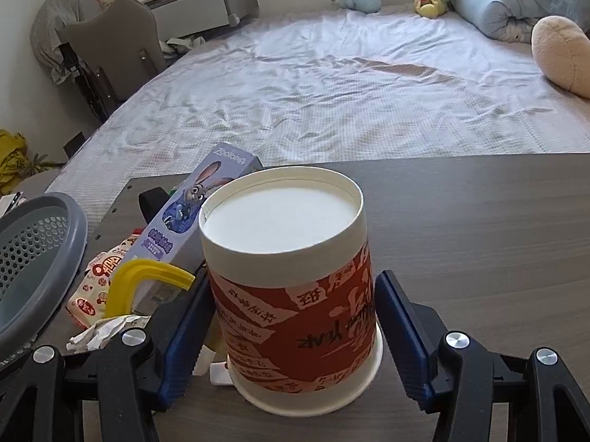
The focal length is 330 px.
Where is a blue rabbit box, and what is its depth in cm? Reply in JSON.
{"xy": [170, 239], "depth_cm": 22.5}
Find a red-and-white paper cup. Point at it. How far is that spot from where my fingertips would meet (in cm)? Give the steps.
Where the fingertips would meet: pixel (299, 283), depth: about 12.9 cm
Red-and-white paper cup: pixel (285, 246), depth: about 8.4 cm
Forward = object depth - fingertip depth = 8.4 - 12.9 = -4.5 cm
Right of the fingertips: about -0.4 cm
Down from the fingertips: about -2.3 cm
Straight-line distance = sqrt(forward^2 + right^2 + down^2) = sqrt((-4.5)^2 + (-0.4)^2 + (-2.3)^2) = 5.1 cm
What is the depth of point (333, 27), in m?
1.163
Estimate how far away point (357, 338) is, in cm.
10.2
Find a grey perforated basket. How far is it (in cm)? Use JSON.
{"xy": [20, 260], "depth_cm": 37.8}
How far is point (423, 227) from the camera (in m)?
0.246
